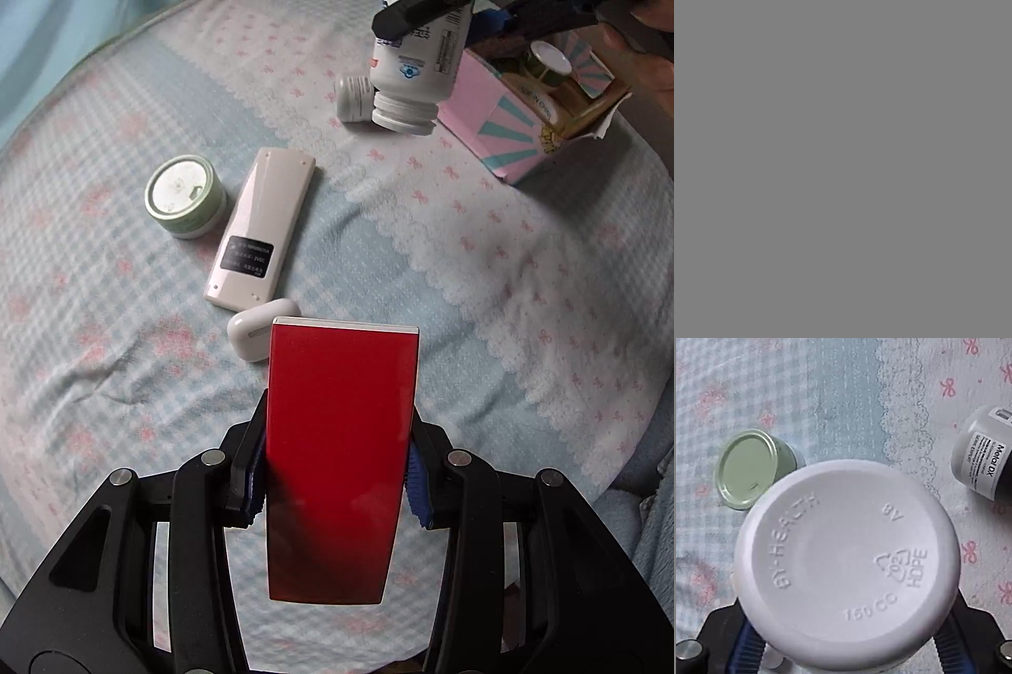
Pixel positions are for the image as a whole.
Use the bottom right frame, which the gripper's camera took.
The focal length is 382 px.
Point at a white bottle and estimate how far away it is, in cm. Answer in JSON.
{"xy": [846, 563], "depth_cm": 8.3}
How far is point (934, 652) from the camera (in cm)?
24.8
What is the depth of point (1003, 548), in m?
0.238
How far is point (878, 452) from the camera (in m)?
0.295
